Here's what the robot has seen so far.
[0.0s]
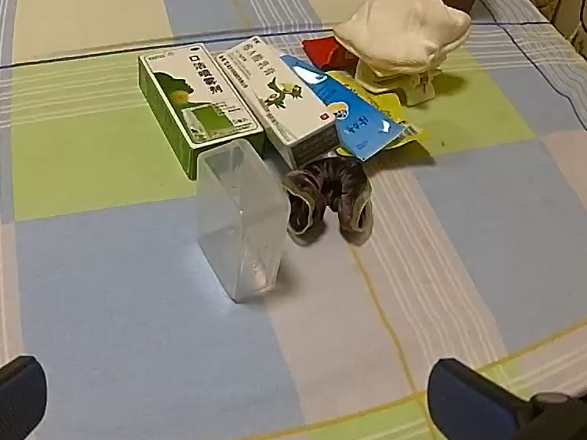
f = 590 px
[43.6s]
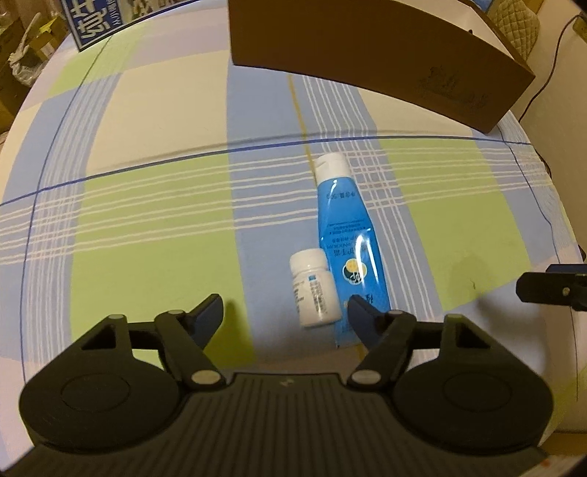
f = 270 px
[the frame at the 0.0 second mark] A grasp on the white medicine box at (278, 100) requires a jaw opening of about 0.041 m.
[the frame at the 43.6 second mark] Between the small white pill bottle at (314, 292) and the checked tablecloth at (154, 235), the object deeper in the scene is the checked tablecloth.
